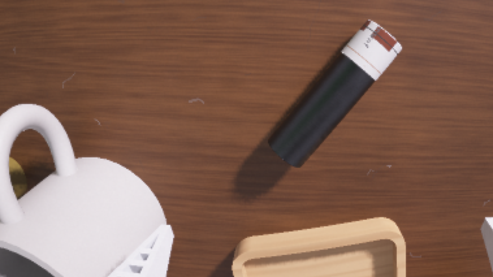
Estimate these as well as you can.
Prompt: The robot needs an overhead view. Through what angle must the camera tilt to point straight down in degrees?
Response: 19

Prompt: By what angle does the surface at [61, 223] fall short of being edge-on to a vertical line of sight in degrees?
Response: 0

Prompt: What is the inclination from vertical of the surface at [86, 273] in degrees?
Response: 0

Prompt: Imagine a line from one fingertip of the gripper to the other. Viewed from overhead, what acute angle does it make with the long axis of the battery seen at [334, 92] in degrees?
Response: 50

